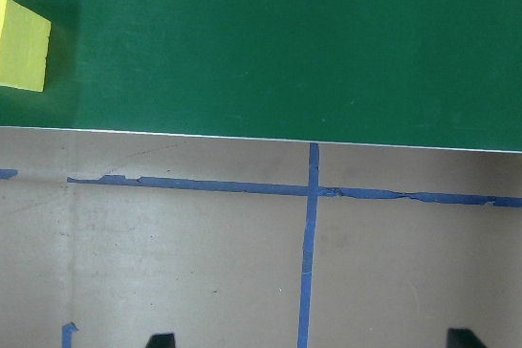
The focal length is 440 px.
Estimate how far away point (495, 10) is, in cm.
36.2
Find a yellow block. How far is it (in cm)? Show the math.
Position in the image: (7, 34)
Opposite edges: (0, 84), (10, 0)
Apparent size = √((10 − 0)² + (84 − 0)²) = 85 px
Physical size ≈ 6.2 cm
Distance from the camera = focal length × physical size ÷ apparent size = 440 × 6.2 ÷ 85 = 32.1 cm
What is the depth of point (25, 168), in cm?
45.3
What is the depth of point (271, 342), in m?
0.47
